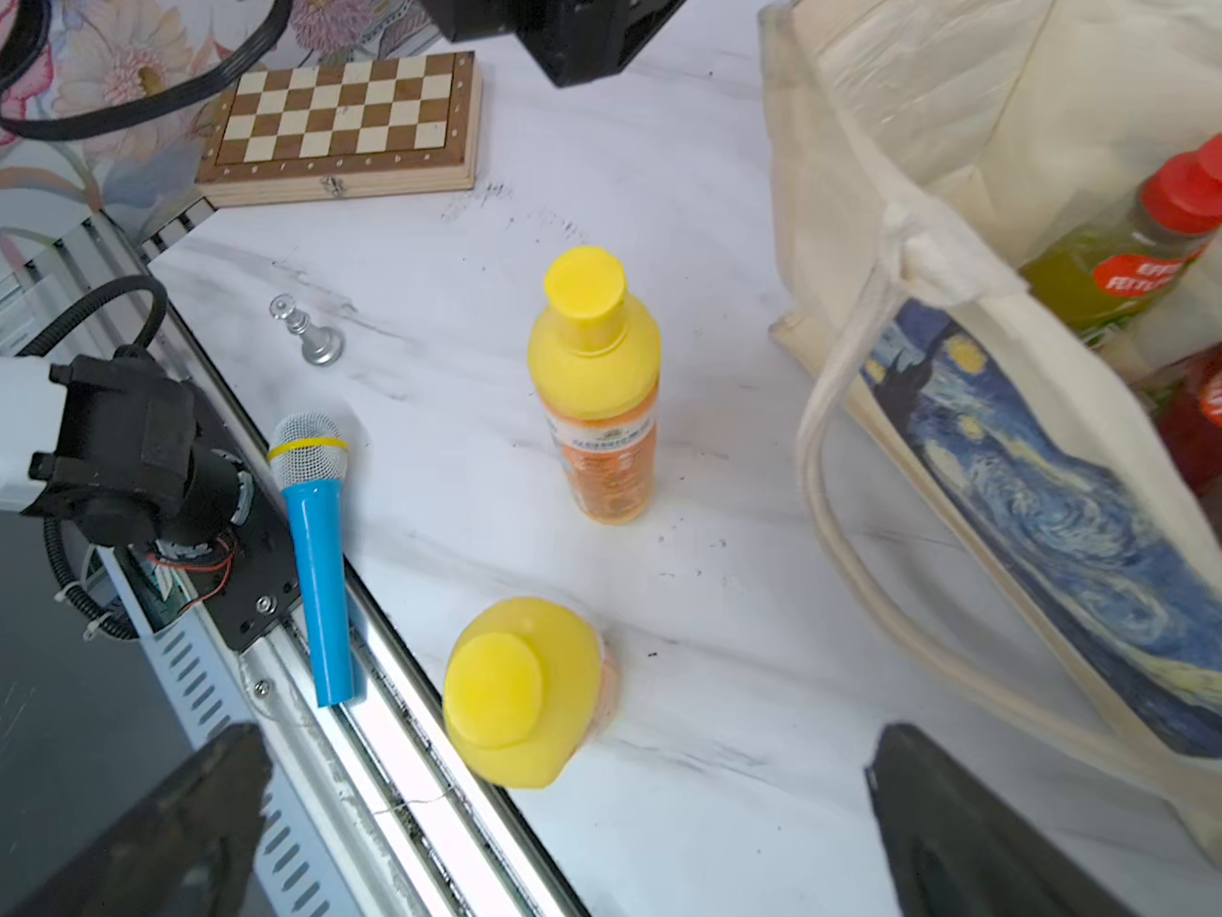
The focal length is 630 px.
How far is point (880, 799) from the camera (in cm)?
9.5
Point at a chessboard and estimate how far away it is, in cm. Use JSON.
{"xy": [371, 128], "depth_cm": 54.1}
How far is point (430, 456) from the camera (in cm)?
45.5
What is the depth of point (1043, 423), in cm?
22.1
